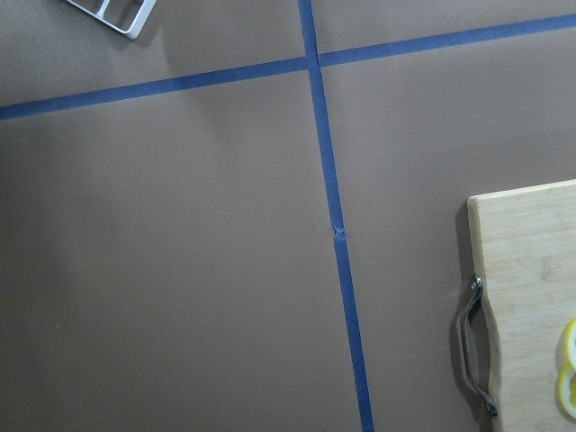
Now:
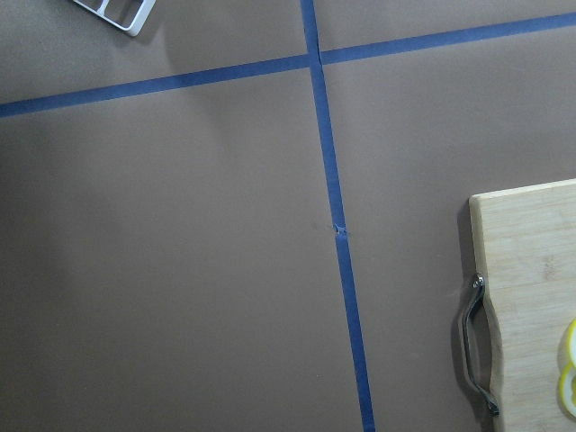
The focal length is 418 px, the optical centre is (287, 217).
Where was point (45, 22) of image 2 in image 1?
[44, 26]
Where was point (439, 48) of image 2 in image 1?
[437, 50]
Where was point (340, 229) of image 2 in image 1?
[339, 231]
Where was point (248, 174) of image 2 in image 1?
[247, 176]
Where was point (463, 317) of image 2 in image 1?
[462, 318]
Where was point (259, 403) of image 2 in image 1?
[258, 404]
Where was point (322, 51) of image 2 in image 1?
[320, 53]
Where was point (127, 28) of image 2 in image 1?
[126, 31]
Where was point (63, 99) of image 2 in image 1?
[62, 102]
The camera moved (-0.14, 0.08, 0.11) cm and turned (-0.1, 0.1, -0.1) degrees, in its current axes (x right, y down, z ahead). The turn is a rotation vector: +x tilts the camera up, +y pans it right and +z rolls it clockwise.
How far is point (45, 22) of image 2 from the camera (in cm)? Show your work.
In image 1: (44, 26)
Lens distortion: small
With the camera's turn undone = (44, 26) rotated by (0.1, -0.1, 0.1) degrees = (43, 24)
Parallax in x = 43 - 45 = -2 px, too small to triangulate
Depth ~ 32.0 cm
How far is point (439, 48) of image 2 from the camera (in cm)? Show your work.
In image 1: (437, 50)
Lens distortion: small
With the camera's turn undone = (437, 50) rotated by (0.1, -0.1, 0.1) degrees = (437, 50)
Parallax in x = 437 - 439 = -2 px, too small to triangulate
Depth ~ 32.3 cm
